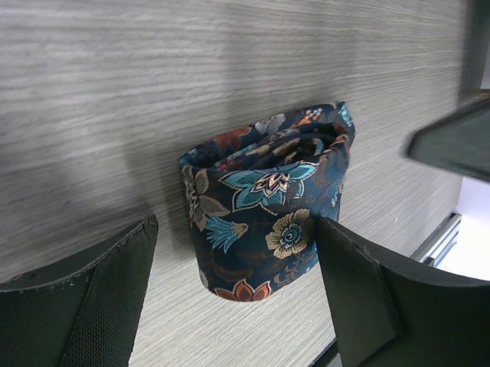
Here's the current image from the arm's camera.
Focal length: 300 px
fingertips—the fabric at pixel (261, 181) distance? It's 3.4 cm.
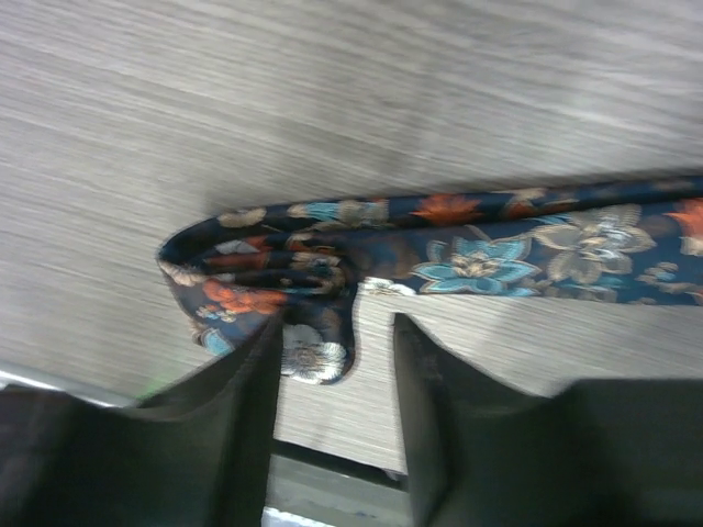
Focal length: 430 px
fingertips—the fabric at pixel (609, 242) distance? It's 8.8 cm.
